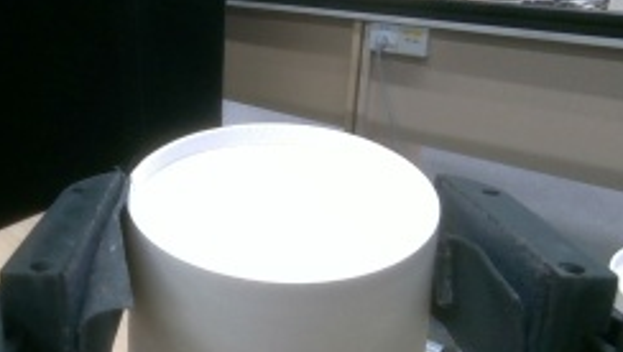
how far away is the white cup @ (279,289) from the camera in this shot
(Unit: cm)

7.6 cm

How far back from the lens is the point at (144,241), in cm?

8.2 cm

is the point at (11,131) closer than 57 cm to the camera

no

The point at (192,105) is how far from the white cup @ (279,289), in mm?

1445 mm

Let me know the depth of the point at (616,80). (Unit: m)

1.412 m

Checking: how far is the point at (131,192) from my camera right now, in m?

0.091 m

